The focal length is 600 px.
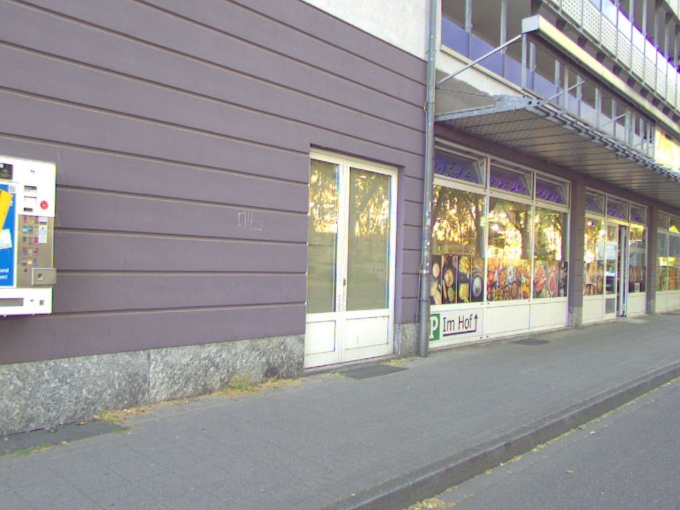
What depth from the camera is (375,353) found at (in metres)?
7.83

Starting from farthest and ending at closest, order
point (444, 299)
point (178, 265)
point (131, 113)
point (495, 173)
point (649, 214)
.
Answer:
point (649, 214)
point (495, 173)
point (444, 299)
point (178, 265)
point (131, 113)

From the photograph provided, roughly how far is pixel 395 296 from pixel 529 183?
5086 millimetres

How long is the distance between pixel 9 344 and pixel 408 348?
542cm

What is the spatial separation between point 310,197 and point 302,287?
1.01 metres

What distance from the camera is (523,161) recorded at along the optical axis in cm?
1146

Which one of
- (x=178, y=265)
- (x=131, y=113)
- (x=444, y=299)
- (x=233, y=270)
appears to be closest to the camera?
(x=131, y=113)

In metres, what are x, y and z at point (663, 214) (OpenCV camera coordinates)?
(9.41, -1.15, 19.76)

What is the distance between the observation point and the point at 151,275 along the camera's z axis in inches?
195

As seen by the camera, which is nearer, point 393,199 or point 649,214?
point 393,199

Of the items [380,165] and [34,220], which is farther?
[380,165]

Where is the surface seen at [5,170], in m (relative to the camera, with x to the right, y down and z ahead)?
(-2.21, -0.54, 3.71)

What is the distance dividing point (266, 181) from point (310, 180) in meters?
0.69

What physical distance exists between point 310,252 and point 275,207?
0.86m

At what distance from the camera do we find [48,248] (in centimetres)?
391

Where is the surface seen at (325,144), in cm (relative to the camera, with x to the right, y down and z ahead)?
(-18, -120, 685)

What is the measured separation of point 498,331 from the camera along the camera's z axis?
10727mm

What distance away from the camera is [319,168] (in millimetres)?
6961

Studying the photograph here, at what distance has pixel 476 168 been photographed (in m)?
10.5

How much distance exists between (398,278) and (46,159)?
201 inches

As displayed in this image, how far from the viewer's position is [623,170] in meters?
13.8

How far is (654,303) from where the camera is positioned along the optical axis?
1867 centimetres

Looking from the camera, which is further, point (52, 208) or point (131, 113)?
point (131, 113)
